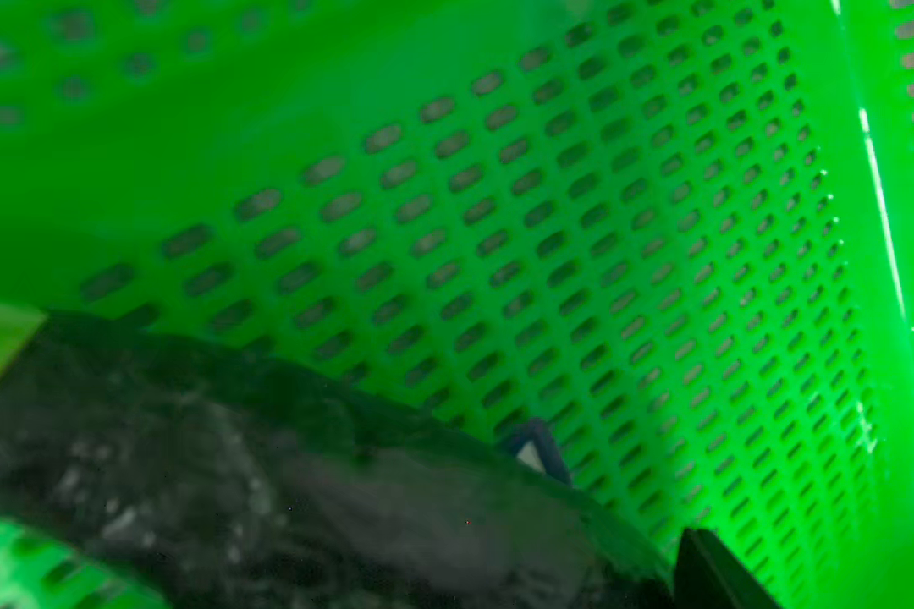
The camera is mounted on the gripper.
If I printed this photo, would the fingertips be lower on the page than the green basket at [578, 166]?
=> yes
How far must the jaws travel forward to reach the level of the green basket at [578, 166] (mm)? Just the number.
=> 52
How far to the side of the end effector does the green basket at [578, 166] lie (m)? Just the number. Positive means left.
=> -0.020
